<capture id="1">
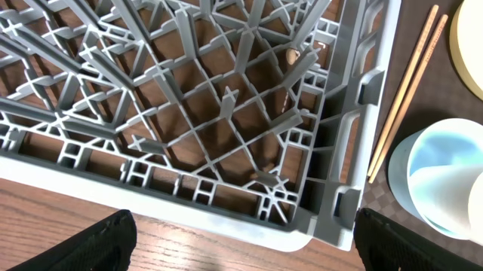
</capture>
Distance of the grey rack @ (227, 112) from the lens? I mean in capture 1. 245 mm.
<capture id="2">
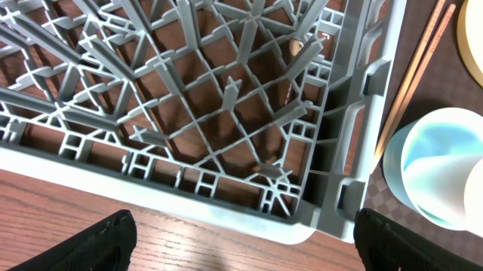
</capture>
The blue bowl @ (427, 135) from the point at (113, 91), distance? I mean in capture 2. 352 mm.
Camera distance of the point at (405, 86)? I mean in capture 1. 294 mm.
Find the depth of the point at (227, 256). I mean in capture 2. 256 mm.
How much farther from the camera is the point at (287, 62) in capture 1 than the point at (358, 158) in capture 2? 107 mm.
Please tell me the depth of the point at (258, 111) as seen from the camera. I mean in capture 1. 275 mm.
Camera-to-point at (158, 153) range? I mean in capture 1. 217 mm.
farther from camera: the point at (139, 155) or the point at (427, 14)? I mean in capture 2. The point at (427, 14).
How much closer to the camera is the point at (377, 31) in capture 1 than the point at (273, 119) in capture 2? 56 mm.
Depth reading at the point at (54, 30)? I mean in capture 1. 254 mm.
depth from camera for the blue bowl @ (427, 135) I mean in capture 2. 279 mm.
